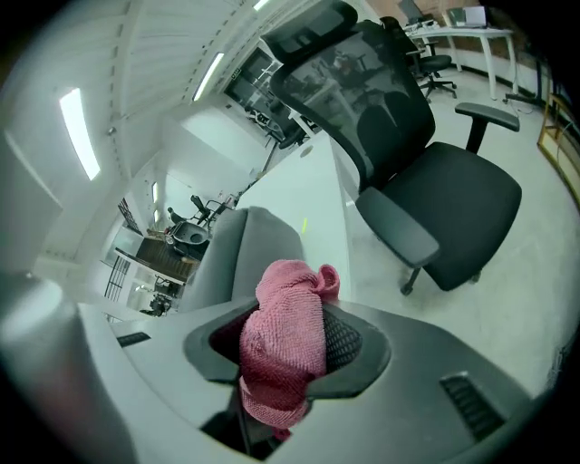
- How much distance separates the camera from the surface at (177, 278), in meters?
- Roughly 3.768 m.
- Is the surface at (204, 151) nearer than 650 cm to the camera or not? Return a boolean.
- True
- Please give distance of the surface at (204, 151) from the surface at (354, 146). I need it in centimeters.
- I get 353.4 cm.
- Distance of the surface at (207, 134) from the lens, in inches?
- About 101.3 in from the camera.
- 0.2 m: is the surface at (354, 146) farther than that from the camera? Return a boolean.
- True
